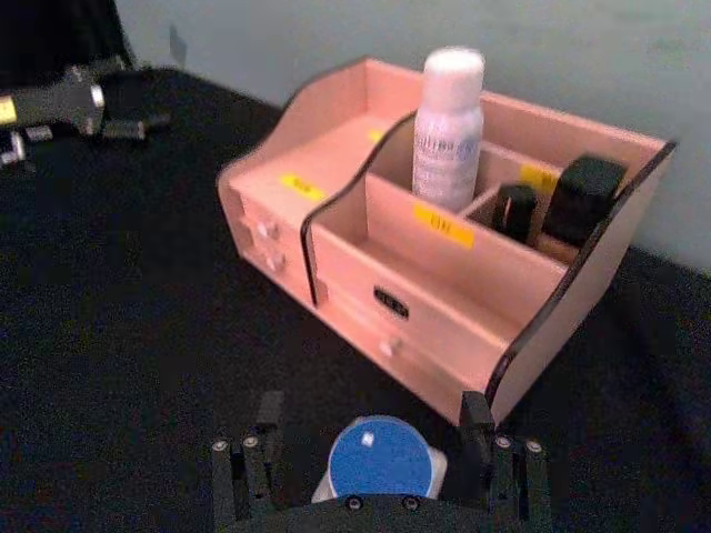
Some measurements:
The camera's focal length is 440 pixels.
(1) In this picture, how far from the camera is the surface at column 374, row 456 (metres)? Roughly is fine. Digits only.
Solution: 0.22
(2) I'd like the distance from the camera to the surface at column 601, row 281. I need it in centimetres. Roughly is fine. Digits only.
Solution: 32
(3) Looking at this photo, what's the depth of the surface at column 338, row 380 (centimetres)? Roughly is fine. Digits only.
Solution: 32
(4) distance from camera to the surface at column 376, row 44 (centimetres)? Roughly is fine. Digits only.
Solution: 50
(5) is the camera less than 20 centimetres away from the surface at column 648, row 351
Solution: no
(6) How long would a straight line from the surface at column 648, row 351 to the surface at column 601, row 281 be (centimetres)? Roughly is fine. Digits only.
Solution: 6
